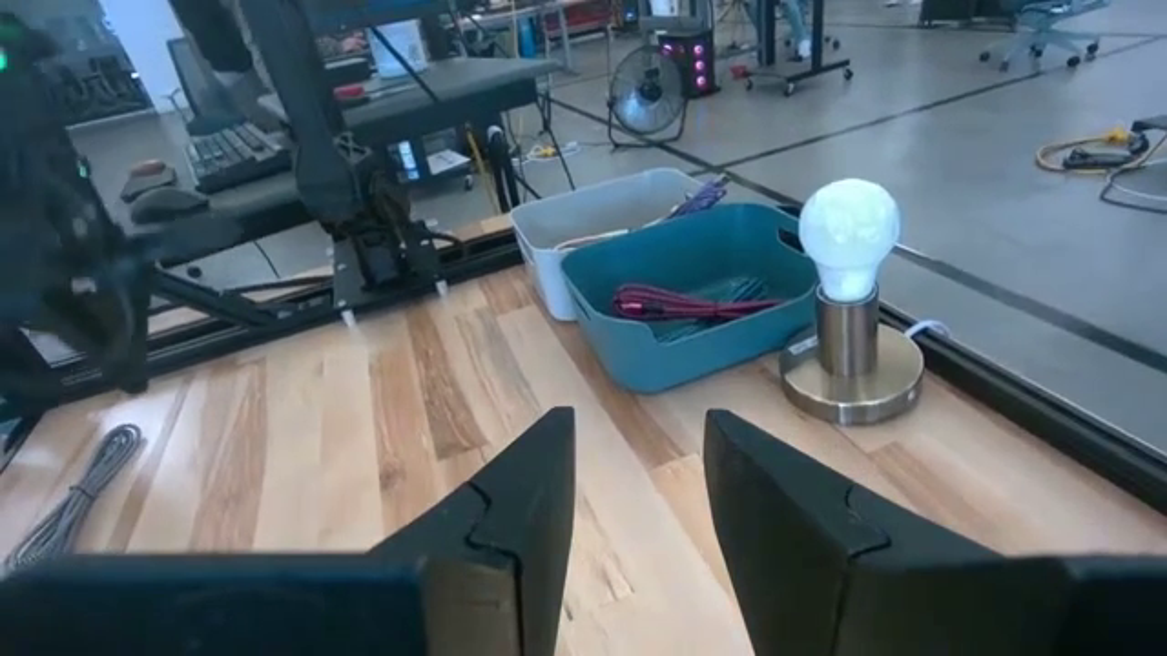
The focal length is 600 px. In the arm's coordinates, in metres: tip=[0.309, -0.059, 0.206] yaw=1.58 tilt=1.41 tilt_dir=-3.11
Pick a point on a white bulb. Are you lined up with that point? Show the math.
White bulb: at (848, 225)
Where the gripper would land if lowered vertically: below the picture
Offset right in the picture ≈ 0.137 m
Offset up in the picture ≈ 0.252 m
Picture right, in the arm's axes = (cos(yaw), sin(yaw)) = (cos(1.58), sin(1.58)) = (-0.009, 1.000)
Picture up, in the arm's axes = (-sin(yaw), cos(yaw)) = (-1.000, -0.009)
Move = offset right × picture right + offset up × picture up = 0.137 × (-0.009, 1.000) + 0.252 × (-1.000, -0.009) = (-0.253, 0.135) m
Goal = tip + move = (0.309, -0.059) + (-0.253, 0.135) = (0.056, 0.076) m
Length of the move = √((-0.253)² + 0.135²) = 0.287 m
Lined up (within 0.02 m)? 0.287 ≥ 0.02, so no
